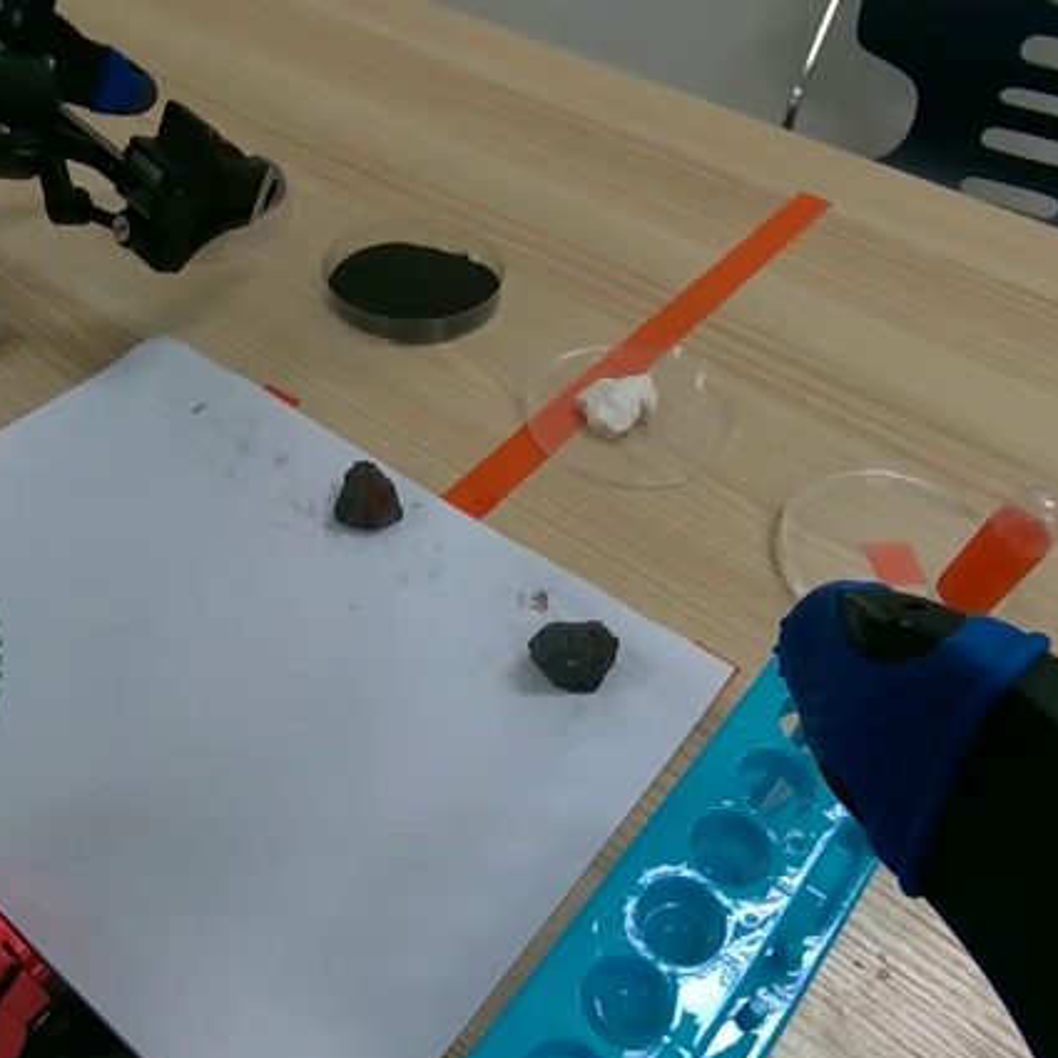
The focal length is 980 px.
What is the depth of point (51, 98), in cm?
36.8
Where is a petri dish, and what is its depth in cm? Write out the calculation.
Position in the image: (404, 280)
Opposite edges: (324, 281), (504, 281)
Span in the image = 504 - 324 = 180 px
Actual span: about 8.8 cm
Depth = focal length * actual span / span in the image = 980 * 8.8 / 180 = 47.9 cm
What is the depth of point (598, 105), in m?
0.615
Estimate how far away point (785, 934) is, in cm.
25.5
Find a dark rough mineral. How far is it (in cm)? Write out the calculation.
Position in the image: (576, 653)
Opposite edges: (550, 626), (603, 679)
Span in the image = sqrt((603 - 550)^2 + (679 - 626)^2) = 75 px
Actual span: about 2.6 cm
Depth = focal length * actual span / span in the image = 980 * 2.6 / 75 = 34.0 cm
